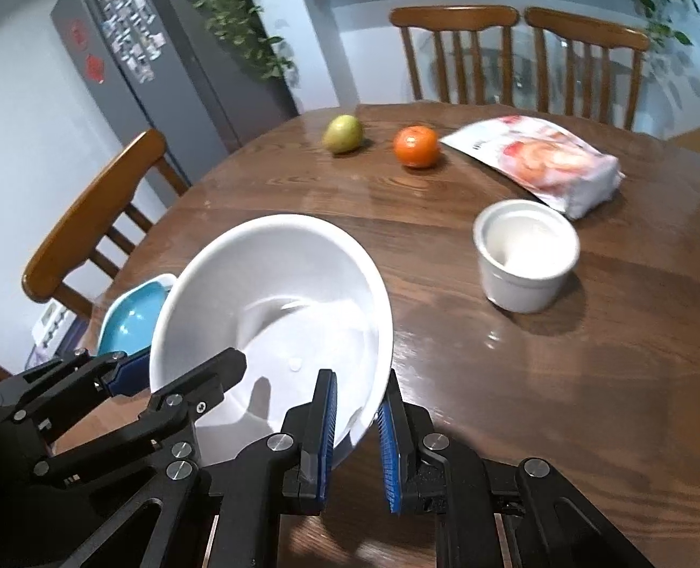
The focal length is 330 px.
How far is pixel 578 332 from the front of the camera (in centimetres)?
23.1

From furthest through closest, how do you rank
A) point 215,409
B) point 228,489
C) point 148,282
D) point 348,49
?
point 348,49 > point 148,282 > point 215,409 > point 228,489

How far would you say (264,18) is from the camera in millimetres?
1028

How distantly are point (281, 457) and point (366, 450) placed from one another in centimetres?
17.7

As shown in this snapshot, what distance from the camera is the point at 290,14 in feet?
3.25

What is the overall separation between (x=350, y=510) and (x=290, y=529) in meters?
0.05

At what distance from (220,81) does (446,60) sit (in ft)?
2.77

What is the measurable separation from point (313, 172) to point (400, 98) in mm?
1141

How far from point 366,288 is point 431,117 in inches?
19.50

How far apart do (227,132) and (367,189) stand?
102.5 cm

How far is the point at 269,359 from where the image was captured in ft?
0.54

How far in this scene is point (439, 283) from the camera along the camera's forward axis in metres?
0.30

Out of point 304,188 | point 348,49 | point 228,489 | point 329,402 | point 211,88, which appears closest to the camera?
point 228,489

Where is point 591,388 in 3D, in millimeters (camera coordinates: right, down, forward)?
(189, 80, 200)

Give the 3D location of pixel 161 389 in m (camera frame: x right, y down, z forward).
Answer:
(-0.077, 0.043, 0.115)

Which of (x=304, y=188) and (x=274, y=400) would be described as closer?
(x=274, y=400)

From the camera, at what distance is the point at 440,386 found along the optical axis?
24.2 centimetres

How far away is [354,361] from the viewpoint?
0.15 metres

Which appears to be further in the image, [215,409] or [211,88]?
[211,88]

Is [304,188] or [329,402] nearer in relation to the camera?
[329,402]

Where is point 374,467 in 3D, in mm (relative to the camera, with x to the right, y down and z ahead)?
(18, 134, 216)

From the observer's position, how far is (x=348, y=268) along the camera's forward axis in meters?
0.13

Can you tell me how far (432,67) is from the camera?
110.6 centimetres
